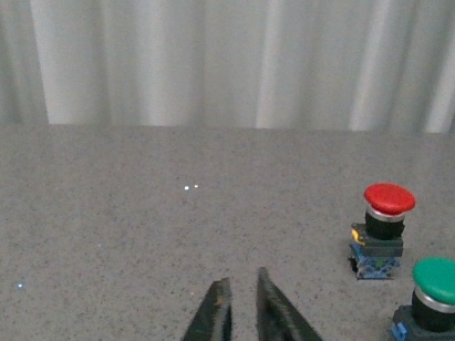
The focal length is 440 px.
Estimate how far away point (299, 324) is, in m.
0.08
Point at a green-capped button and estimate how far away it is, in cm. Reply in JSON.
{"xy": [450, 282], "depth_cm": 25.7}
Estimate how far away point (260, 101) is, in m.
0.65
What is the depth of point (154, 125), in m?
0.68
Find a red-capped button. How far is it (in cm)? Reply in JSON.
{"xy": [390, 199], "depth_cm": 33.6}
